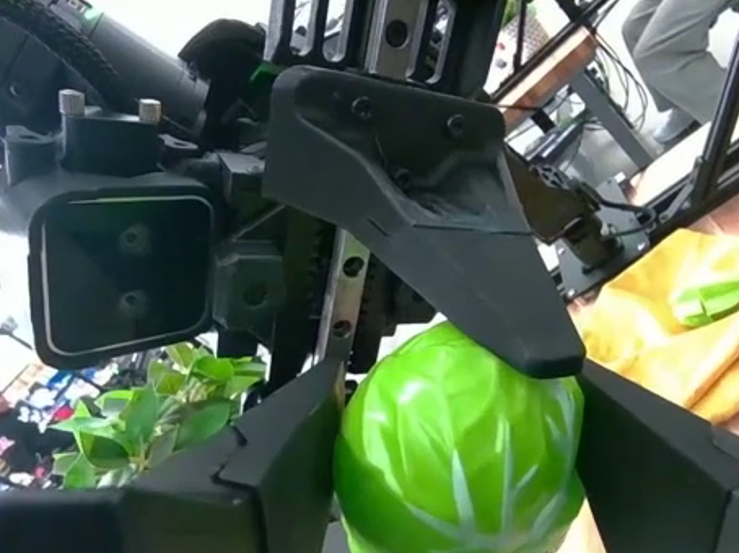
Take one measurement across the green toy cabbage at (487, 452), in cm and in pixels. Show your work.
Real size ~ 4.0 cm
Edge pixels: (337, 452), (575, 452)
Size in the image = 575 - 337 = 238 px
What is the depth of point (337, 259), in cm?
14.1
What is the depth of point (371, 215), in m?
0.11
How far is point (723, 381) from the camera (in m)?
0.48
